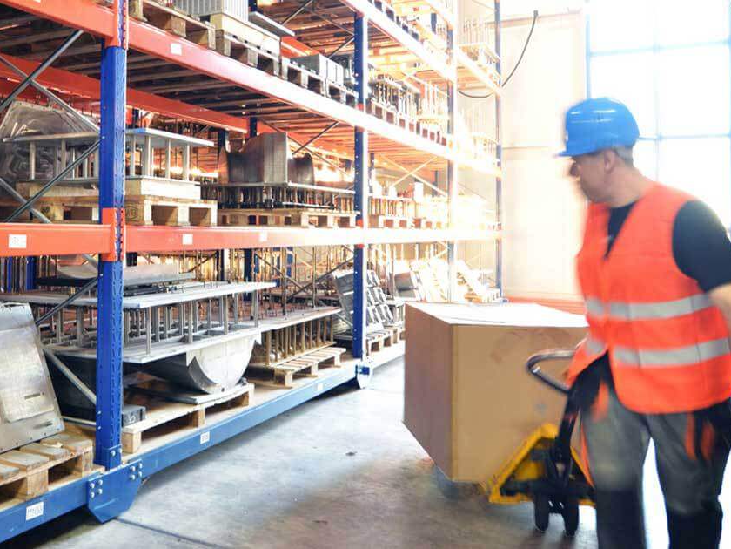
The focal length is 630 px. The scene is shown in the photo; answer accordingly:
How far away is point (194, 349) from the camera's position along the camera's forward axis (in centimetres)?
509

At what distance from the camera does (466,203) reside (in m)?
13.3

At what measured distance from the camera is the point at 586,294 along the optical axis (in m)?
2.59

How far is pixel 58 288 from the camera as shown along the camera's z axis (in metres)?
7.34

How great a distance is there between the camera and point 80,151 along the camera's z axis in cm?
567

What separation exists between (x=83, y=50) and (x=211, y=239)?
1909 millimetres

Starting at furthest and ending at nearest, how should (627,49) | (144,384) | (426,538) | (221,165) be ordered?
1. (627,49)
2. (221,165)
3. (144,384)
4. (426,538)

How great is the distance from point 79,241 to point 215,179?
5.40 m

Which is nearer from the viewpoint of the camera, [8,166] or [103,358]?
[103,358]

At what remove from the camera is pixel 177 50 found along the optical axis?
4.76 metres

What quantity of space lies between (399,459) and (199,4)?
4.26 m

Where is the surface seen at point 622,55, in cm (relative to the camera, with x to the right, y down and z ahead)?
(703, -598, 1705)

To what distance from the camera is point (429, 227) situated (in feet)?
35.2

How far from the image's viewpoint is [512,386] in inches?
156

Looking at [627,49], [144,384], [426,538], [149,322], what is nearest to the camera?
[426,538]

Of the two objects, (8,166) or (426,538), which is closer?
(426,538)

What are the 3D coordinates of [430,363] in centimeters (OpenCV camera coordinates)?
(46, 63, 445)

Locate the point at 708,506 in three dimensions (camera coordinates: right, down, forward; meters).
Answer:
(1.24, 0.83, 2.23)

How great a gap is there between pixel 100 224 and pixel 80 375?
1337 millimetres

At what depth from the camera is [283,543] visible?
154 inches

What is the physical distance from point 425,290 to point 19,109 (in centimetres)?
736

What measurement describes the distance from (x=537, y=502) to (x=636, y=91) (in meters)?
15.9

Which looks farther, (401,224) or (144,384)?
(401,224)
